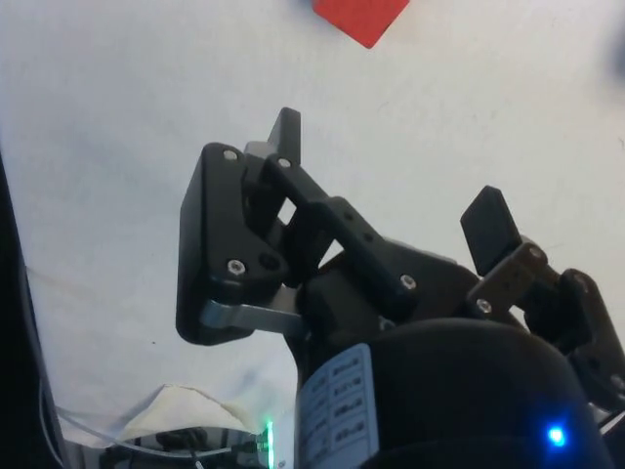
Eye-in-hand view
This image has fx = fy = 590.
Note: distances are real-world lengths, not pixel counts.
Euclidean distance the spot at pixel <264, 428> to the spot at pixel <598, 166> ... 0.495 m
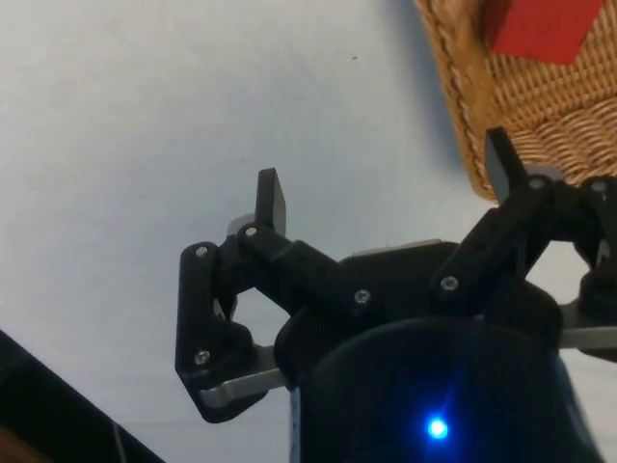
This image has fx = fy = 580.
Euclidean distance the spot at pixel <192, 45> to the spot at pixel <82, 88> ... 0.090 m
